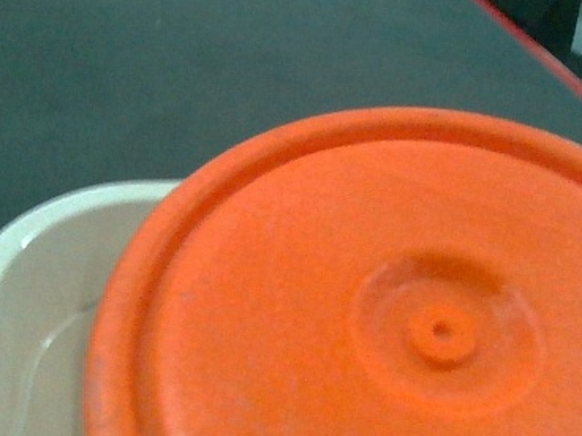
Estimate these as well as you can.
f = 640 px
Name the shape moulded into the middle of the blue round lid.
The lid is orange, not blue; it has a round recess with a small raised knob.
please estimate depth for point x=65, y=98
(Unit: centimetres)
61.3
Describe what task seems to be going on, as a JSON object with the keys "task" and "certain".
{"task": "possibly placing a lid on a container or removing it", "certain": false}
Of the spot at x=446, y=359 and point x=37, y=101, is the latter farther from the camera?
yes
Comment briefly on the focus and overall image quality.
Soft, slightly blurry and grainy
